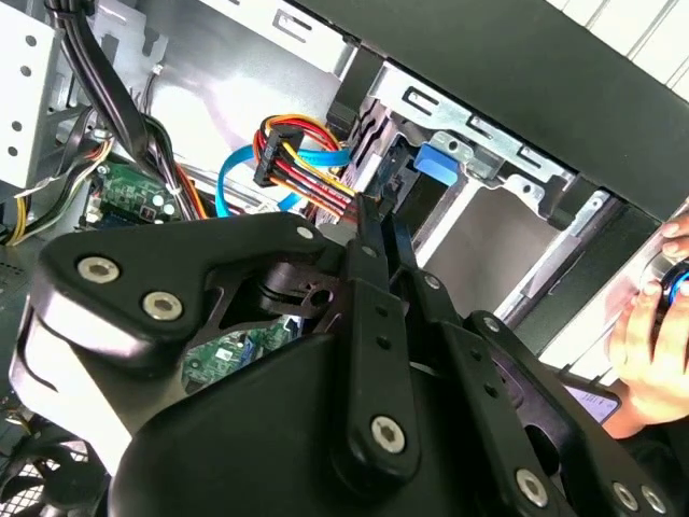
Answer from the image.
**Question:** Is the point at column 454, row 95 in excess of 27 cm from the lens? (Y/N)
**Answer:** N

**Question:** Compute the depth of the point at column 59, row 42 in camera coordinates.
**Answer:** 14.0 cm

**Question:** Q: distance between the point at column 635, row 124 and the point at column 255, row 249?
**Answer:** 13.2 cm

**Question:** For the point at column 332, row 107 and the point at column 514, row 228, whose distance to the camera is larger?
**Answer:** The point at column 514, row 228

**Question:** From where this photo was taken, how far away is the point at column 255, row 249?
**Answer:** 9.8 cm

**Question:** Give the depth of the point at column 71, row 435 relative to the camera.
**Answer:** 34.9 cm

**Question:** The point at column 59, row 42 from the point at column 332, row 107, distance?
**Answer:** 9.3 cm

